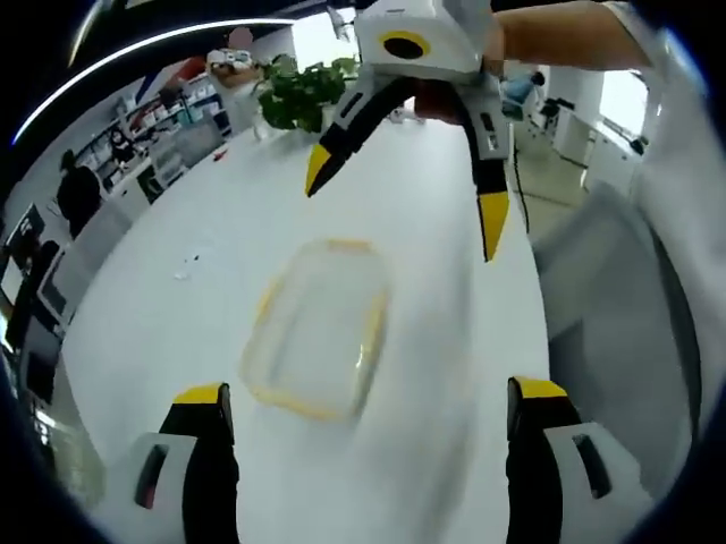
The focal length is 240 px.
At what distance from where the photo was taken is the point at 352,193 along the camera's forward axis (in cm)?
45.8

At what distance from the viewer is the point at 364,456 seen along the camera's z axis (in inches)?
7.22

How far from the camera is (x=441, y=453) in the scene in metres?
0.177

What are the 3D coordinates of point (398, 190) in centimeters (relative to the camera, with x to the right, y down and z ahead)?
(5.9, -16.1, 45.2)

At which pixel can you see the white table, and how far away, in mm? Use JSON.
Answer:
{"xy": [432, 272], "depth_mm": 319}

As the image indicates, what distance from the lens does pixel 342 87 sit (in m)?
0.575

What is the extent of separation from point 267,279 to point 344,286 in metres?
0.120

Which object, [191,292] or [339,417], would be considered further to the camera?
[191,292]

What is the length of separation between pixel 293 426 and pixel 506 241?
1.296ft

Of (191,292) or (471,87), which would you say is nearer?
(471,87)

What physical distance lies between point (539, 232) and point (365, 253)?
5.646ft

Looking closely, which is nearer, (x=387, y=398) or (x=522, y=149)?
(x=387, y=398)

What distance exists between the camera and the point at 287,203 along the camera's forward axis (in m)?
0.460

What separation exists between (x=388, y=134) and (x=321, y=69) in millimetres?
313

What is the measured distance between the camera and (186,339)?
0.275m

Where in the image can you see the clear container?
[318,329]

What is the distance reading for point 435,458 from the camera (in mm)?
175

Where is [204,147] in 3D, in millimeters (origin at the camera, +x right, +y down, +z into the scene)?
(-1855, -1417, 1982)

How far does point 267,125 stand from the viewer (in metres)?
0.785
